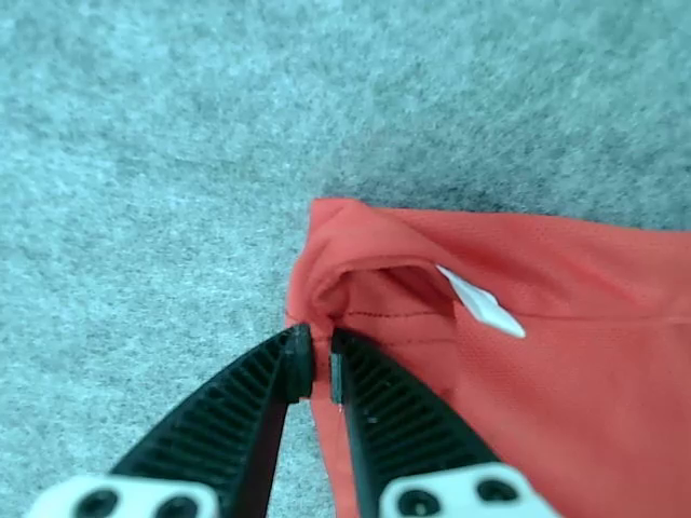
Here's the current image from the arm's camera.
How far from the surface at (314, 78) is the red shirt at (541, 357)? [millimetres]
~100 mm
How far from the surface at (98, 130) is the surface at (285, 300)? [millimetres]
~65 mm
How far from the surface at (227, 393) is the surface at (140, 122)? [millimetres]
~68 mm
How far from the surface at (226, 222) is the surface at (275, 284)? [millimetres]
~23 mm
Could you check if the red shirt at (541, 357) is closer to the camera than 100 mm?
no
I need to know which is nearer the camera, the surface at (314, 78) or the surface at (275, 284).
the surface at (314, 78)
